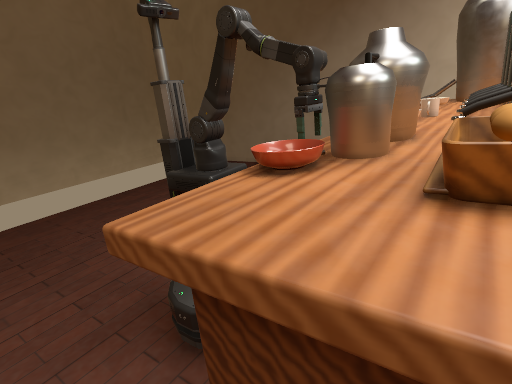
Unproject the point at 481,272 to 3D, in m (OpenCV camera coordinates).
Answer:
(0.210, 0.075, 0.275)

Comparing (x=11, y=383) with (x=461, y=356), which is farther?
(x=11, y=383)

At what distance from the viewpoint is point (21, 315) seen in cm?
185.4

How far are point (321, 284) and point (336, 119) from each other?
23.09 inches

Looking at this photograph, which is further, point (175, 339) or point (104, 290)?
point (104, 290)

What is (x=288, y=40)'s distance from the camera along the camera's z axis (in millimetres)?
4623

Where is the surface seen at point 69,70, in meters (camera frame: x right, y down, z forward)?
(-3.199, -2.084, 5.083)

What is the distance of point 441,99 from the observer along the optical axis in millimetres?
2045

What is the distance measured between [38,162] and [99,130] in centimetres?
117.1

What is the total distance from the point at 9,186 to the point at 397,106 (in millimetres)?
5597

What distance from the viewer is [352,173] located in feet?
2.119

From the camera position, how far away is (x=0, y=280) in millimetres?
2304

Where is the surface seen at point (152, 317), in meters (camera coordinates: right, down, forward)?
(-0.598, 0.725, 1.712)

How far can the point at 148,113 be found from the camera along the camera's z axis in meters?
6.383

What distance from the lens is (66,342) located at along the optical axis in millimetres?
1589

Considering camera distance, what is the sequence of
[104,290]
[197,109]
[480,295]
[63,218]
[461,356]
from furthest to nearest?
[197,109] > [63,218] > [104,290] > [480,295] > [461,356]

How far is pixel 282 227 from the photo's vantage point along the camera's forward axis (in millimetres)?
415

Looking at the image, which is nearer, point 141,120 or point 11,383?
point 11,383

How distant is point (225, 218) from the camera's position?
46.9 cm

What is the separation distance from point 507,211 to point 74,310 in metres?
2.185

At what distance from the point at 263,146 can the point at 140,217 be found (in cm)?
41.9

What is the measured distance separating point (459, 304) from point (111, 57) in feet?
21.919

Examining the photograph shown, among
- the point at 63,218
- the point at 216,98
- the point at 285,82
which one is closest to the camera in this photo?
the point at 216,98
